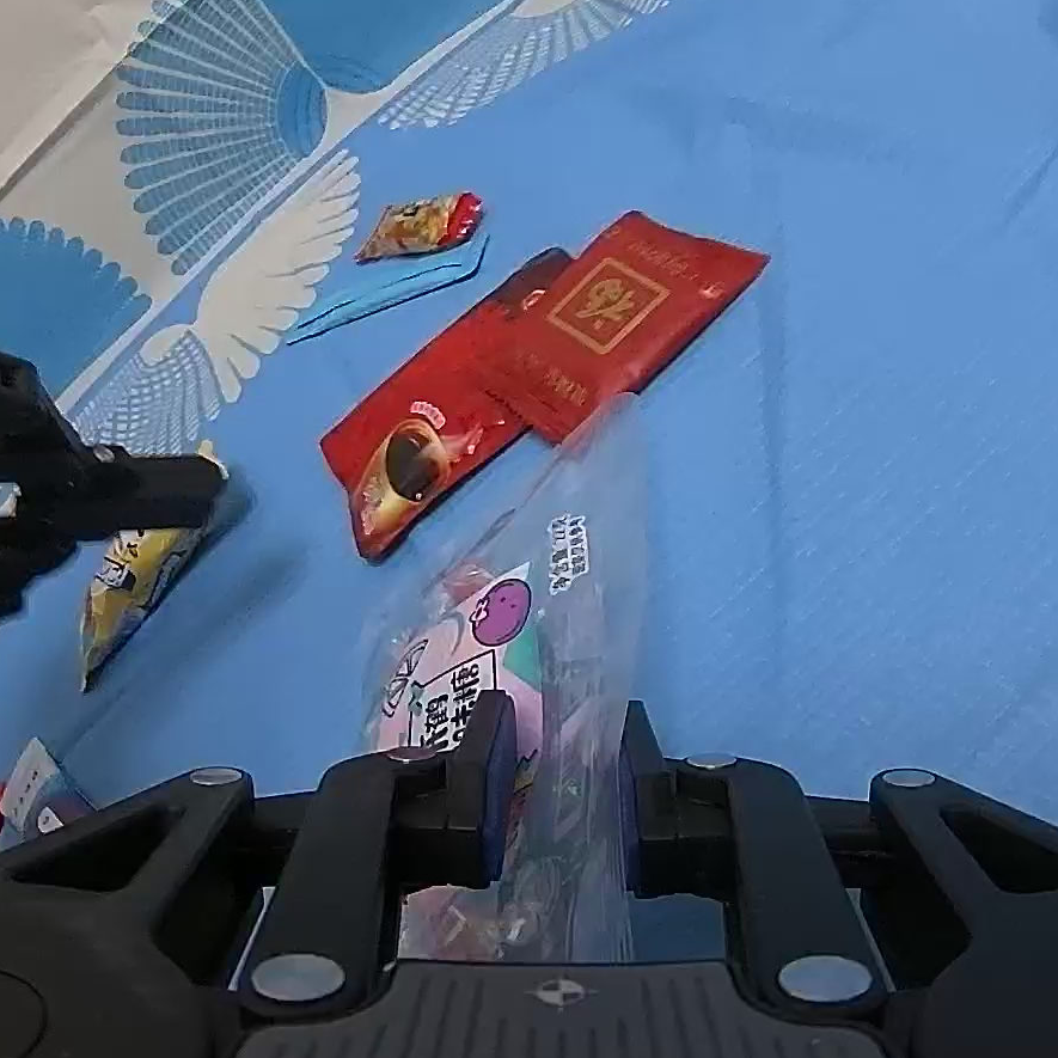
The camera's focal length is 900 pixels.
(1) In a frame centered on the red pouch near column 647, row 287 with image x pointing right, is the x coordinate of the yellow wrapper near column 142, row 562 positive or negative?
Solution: Negative
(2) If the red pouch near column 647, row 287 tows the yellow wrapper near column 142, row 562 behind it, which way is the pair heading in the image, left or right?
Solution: Right
